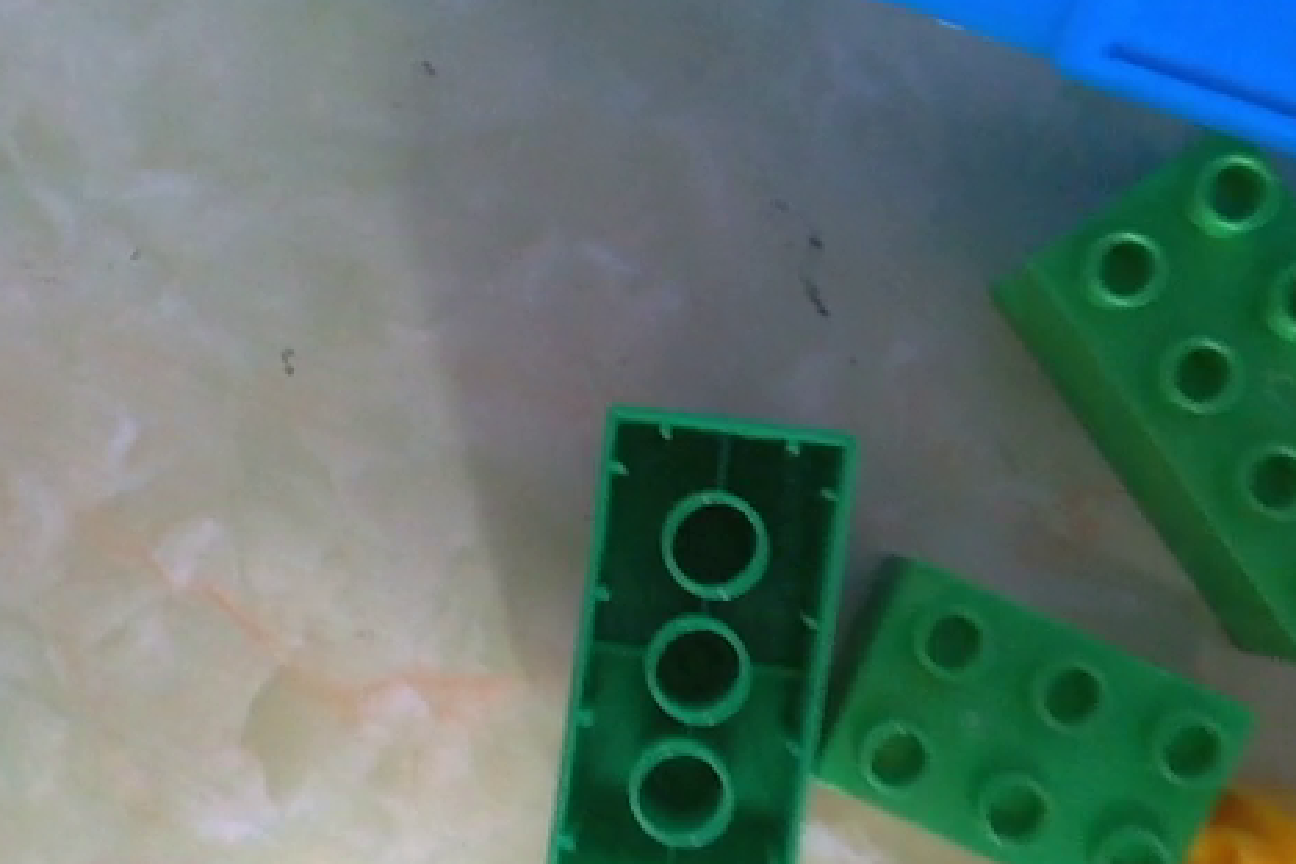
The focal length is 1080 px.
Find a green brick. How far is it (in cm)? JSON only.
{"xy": [1225, 364], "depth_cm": 13.2}
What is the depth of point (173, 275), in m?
0.164
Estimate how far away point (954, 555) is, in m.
0.156
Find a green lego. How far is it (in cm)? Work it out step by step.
Position in the image: (987, 724)
Opposite edges: (848, 661), (1204, 822)
Span in the image = sqrt((1204 - 848)^2 + (822 - 661)^2) = 391 px
Real span: about 4.8 cm
Depth = focal length * real span / span in the image = 1080 * 4.8 / 391 = 13.3 cm
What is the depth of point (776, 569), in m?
0.140
